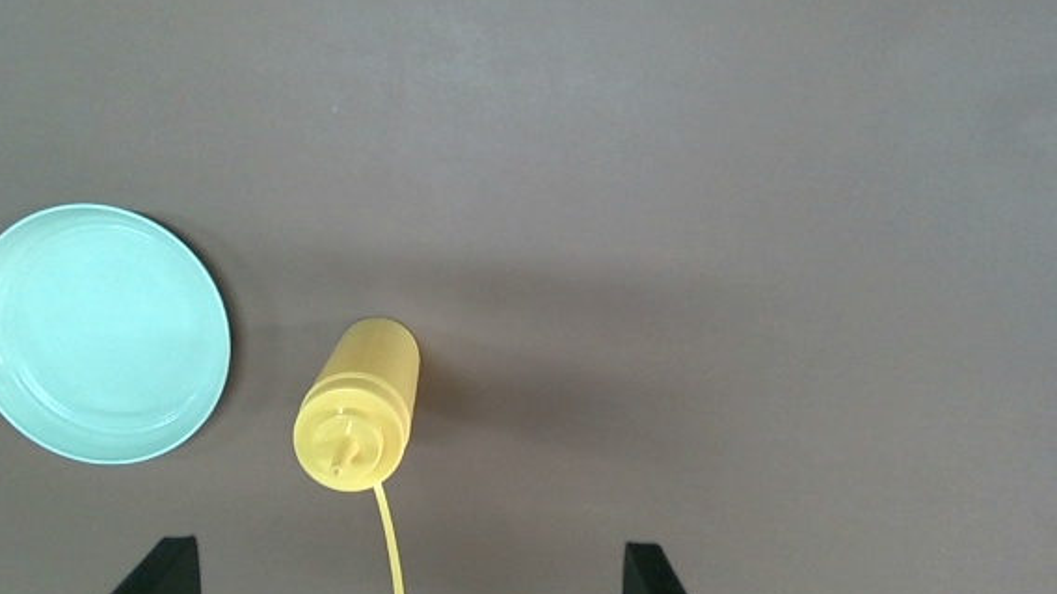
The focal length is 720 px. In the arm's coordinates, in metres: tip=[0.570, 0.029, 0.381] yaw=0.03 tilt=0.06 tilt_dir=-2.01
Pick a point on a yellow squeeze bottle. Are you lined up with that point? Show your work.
Yellow squeeze bottle: at (352, 431)
Where the gripper would land: (459, 290)
Gap right in the image ≈ -0.054 m
Gap up in the image ≈ -0.049 m
Image right, in the arm's axes = (cos(yaw), sin(yaw)) = (cos(0.03), sin(0.03)) = (1.000, 0.030)
Image up, in the arm's axes = (-sin(yaw), cos(yaw)) = (-0.030, 1.000)
Move = gap right · image right + gap up · image up = -0.054 · (1.000, 0.030) + (-0.049) · (-0.030, 1.000) = (-0.053, -0.051) m
New position = tip + move = (0.570, 0.029) + (-0.053, -0.051) = (0.517, -0.022) m
Length of the move = √((-0.053)² + (-0.051)²) = 0.074 m
Lined up (within 0.02 m)? 0.074 ≥ 0.02, so no
